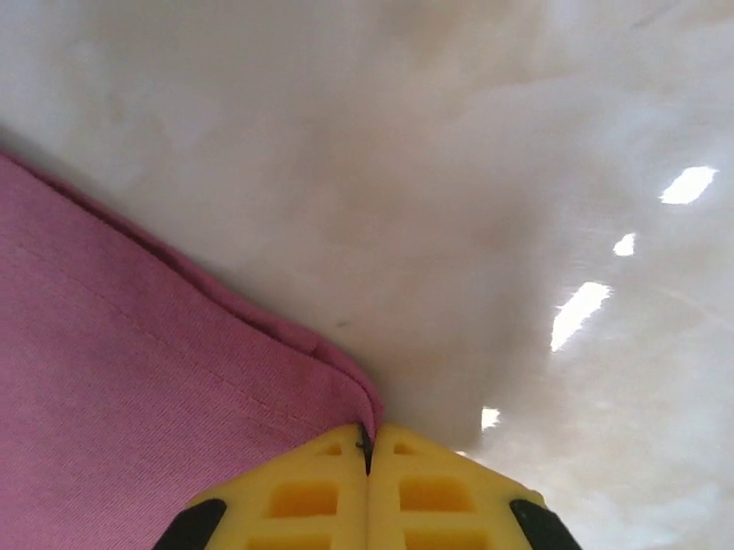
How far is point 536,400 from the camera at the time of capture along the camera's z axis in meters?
0.09

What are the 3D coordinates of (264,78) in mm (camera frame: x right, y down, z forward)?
(-18, -35, 79)

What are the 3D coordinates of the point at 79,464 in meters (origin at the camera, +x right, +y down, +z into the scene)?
(-0.068, 0.044, 0.105)

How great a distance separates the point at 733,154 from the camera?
0.07 m

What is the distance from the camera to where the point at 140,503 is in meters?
0.11

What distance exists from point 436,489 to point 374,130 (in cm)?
6.1

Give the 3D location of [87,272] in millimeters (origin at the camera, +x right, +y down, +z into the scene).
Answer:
(-57, -2, 91)

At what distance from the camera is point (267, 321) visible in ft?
0.30

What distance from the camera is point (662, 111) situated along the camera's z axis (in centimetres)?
7.2

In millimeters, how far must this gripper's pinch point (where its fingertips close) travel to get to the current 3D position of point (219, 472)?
35

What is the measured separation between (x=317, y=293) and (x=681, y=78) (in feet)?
0.23

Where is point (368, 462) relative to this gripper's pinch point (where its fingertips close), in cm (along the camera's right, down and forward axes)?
(0.0, -0.5, -1.8)

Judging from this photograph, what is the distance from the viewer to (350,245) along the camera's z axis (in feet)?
0.28

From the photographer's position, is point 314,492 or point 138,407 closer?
point 314,492

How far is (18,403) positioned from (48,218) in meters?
0.05

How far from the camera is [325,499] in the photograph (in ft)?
0.23

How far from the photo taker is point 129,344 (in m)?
0.09

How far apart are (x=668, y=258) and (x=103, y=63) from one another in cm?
10.7

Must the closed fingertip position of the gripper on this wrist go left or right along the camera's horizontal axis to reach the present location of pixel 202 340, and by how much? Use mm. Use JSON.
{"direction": "left", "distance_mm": 34}

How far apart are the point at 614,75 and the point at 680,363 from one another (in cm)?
5.4

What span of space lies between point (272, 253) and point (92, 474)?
0.07m

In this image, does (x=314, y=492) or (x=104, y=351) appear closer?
(x=314, y=492)

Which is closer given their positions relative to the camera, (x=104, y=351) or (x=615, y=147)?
(x=615, y=147)

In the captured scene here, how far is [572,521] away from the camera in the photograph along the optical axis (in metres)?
0.10
